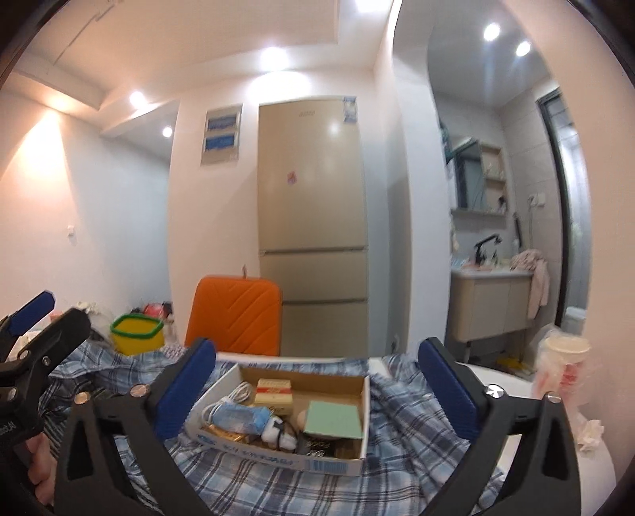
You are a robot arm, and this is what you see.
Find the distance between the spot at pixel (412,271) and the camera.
Roughly 121.1 centimeters

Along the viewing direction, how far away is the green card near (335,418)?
Roughly 27.4 centimeters

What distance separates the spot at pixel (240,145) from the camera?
Roughly 158.6 centimeters

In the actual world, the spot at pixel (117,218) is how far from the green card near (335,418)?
Roughly 325.1 centimeters

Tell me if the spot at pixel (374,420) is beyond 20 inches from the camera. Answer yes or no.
No

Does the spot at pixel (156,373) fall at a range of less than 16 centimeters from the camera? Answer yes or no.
No

